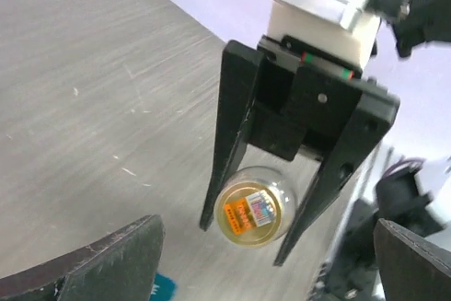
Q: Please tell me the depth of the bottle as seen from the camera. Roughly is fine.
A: 8in.
